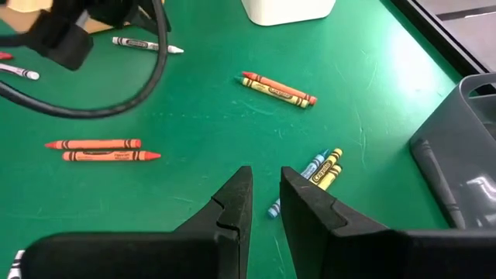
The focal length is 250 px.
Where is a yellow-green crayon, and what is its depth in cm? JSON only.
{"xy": [250, 84], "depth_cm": 29.0}
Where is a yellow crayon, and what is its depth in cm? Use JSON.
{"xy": [329, 175], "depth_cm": 23.7}
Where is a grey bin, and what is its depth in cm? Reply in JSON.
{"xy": [452, 142], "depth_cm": 21.0}
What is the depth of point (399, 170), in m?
0.250
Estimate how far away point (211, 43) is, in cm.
33.0
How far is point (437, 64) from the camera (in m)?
0.324
